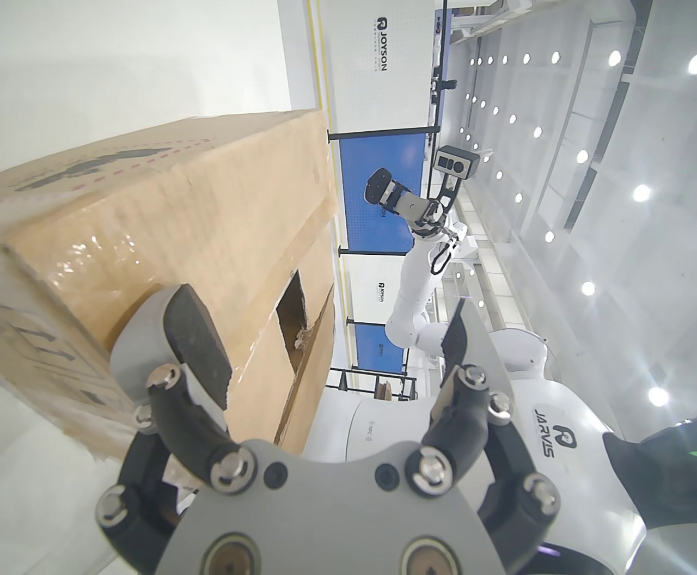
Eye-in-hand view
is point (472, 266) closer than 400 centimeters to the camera No
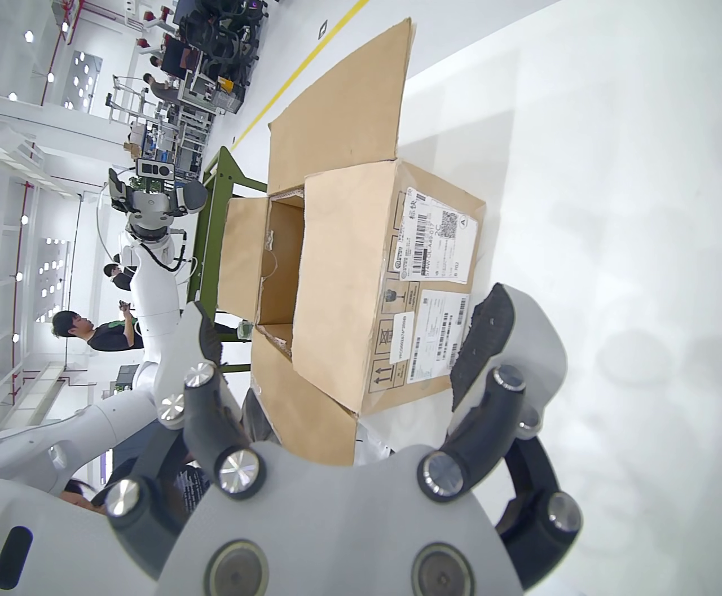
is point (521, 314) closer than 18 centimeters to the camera Yes
